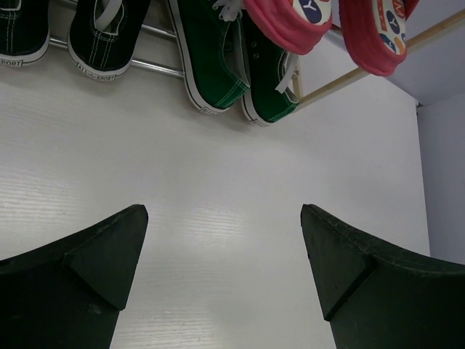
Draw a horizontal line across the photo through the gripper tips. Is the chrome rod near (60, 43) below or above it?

In the photo, the chrome rod near (60, 43) is above the gripper tips.

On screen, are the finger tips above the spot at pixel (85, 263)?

Yes.

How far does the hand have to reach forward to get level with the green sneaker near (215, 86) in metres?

About 0.225 m, forward only.

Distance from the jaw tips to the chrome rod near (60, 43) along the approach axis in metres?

Roughly 0.226 m.

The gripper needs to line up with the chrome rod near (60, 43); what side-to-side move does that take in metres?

Probably 0.182 m to the left.

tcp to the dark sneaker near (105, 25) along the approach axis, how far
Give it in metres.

Roughly 0.195 m ahead of the tips.

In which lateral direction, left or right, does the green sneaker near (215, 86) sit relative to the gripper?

left

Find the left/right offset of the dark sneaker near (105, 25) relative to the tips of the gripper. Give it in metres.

0.114 m to the left or so.

